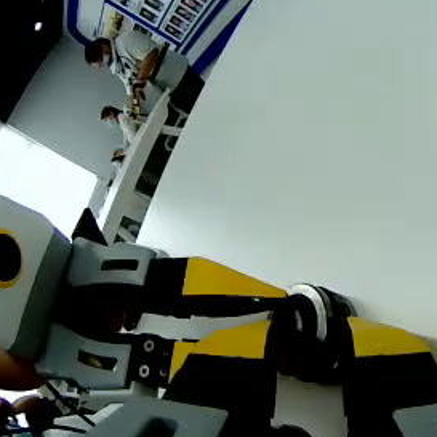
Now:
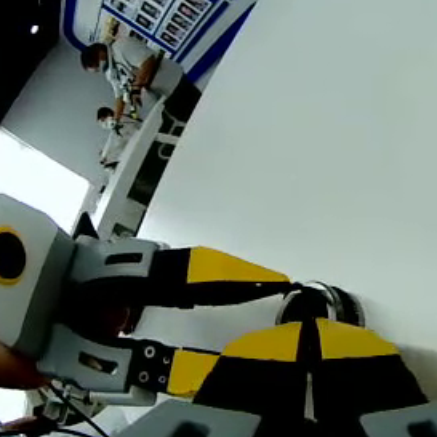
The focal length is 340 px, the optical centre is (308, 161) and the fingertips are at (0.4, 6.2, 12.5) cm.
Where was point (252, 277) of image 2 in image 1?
[249, 292]
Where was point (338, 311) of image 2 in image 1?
[328, 314]
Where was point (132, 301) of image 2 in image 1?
[128, 307]
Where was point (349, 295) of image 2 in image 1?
[342, 298]
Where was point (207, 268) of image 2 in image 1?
[203, 280]
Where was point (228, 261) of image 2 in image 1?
[225, 274]
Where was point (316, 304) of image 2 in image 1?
[304, 310]
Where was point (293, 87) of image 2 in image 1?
[290, 77]
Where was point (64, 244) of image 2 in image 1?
[61, 246]
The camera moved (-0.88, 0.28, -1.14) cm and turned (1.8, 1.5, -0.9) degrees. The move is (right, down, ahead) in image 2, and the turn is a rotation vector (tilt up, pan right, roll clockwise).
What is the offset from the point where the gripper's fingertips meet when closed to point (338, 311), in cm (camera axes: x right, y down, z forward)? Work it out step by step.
Match in image 1: (328, 314)
Lens distortion: large, but it has little effect on this depth
Without the rotation = (328, 314) rotated by (-1.8, -1.5, 0.9) degrees = (317, 327)
Disparity in x = 317 - 338 = -21 px
Pixels from centre = 317 - 308 = 9 px
Depth = (focal length * move right - pixels from centre * move ahead) / disparity = (340 * (-0.88) - 9 * (-1.14)) / (-21) = (-299.2 - (-10.26)) / (-21) = -288.94 / (-21) = 13.8 cm
Right of the camera ~ 1.3 cm
Down from the camera ~ 6.5 cm
Offset = (right, down, depth) - fingertips = (1.3, 6.5, 13.8) - (0.4, 6.2, 12.5) = (0.9, 0.3, 1.3) cm
Would closing now pinch that exact spot? maybe
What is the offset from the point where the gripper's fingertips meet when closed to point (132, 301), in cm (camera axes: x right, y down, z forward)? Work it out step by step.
Match in image 1: (128, 307)
Lens distortion: too large to triangulate
Estimated depth ~ 15.3 cm
Right of the camera ~ -9.5 cm
Down from the camera ~ 7.5 cm
Offset = (right, down, depth) - fingertips = (-9.5, 7.5, 15.3) - (0.4, 6.2, 12.5) = (-9.9, 1.3, 2.8) cm
Would closing now pinch that exact spot? no
